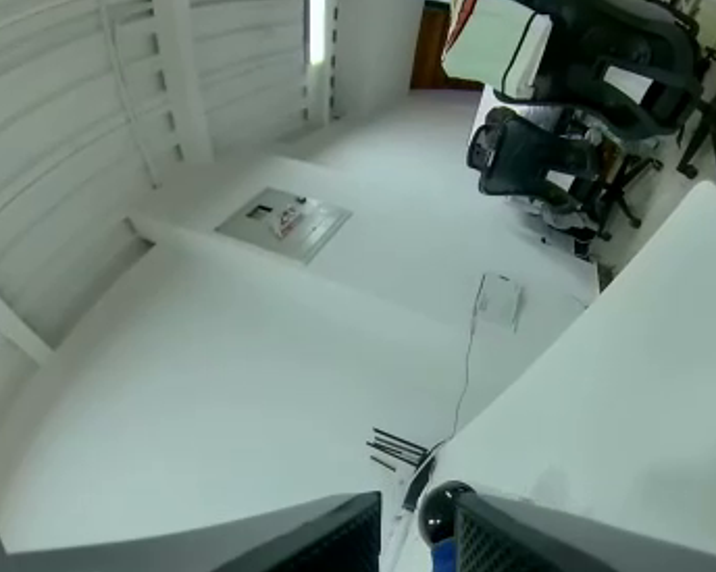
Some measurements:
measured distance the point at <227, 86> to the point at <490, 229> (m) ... 2.16
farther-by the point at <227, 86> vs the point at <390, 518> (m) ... 1.29
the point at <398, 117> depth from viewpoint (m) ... 3.49
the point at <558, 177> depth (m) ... 1.58
